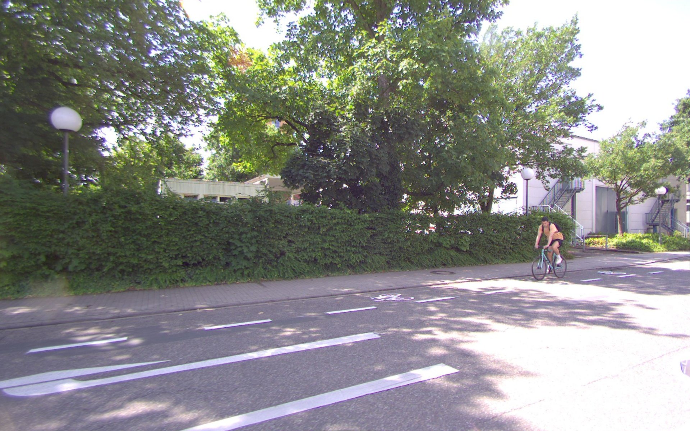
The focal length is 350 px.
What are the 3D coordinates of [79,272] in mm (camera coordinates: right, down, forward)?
(-5803, 1136, 7662)

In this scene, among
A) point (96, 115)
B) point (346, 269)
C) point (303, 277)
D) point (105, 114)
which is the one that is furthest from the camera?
point (96, 115)

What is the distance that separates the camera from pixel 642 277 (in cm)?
996

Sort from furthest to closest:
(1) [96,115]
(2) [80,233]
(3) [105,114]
1. (1) [96,115]
2. (3) [105,114]
3. (2) [80,233]

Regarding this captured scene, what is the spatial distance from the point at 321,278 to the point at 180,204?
388 centimetres

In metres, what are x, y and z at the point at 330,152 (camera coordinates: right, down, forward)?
(-0.58, -2.12, 11.84)

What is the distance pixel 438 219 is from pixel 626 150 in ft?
58.8

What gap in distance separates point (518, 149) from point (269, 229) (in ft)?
59.9

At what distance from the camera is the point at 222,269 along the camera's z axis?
905 cm

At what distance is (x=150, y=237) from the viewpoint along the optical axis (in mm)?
8166

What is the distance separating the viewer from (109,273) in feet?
25.8

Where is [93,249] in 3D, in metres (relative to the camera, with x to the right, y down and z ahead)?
(-5.46, 0.65, 7.60)

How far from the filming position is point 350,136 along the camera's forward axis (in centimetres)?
1025

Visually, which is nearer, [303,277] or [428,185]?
[303,277]

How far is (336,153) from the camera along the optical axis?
37.1ft

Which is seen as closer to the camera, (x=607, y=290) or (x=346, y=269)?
(x=607, y=290)

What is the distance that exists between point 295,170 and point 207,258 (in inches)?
149

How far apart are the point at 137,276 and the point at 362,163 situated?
6507 mm

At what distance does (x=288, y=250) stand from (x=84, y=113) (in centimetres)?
786

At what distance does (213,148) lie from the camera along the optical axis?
39809 mm

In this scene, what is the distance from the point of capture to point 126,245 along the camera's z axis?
793 cm

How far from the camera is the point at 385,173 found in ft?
45.7

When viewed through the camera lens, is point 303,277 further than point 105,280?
Yes
